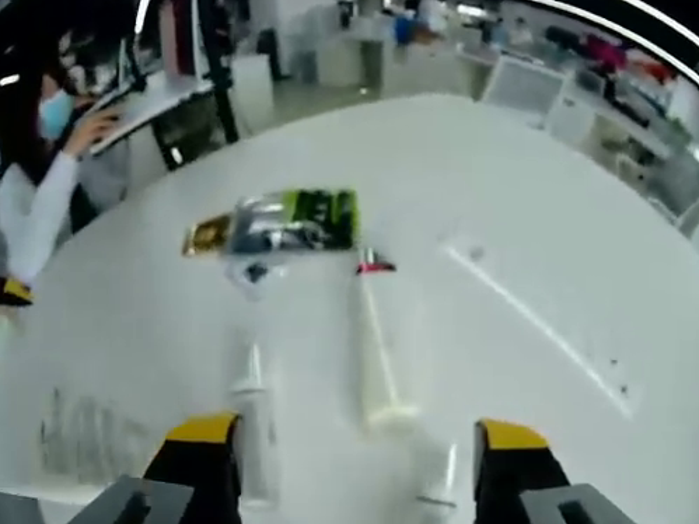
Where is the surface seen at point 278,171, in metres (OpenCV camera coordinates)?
(-0.110, -0.142, 0.438)

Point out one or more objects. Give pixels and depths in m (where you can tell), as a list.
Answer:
- seated person [45,188]
- gold sachet [206,236]: 0.339 m

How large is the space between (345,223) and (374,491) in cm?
27.2

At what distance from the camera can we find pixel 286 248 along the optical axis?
314 millimetres

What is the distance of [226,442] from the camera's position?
0.078 m

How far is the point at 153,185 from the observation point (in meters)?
0.456

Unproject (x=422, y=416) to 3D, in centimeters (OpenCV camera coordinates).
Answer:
(5.5, 11.5, 19.6)

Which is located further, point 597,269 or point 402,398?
point 597,269

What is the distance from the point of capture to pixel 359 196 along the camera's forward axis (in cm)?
38.2

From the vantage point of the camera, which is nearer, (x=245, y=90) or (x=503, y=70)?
(x=503, y=70)

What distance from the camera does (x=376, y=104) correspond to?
67.4 cm

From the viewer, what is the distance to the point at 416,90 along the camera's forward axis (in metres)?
2.280

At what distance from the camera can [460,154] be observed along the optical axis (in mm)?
477

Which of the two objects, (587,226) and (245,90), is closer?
(587,226)

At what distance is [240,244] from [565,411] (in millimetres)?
372

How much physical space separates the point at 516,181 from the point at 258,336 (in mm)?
443

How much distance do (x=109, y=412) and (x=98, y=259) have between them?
25.3 centimetres

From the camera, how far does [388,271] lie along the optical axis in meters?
0.246
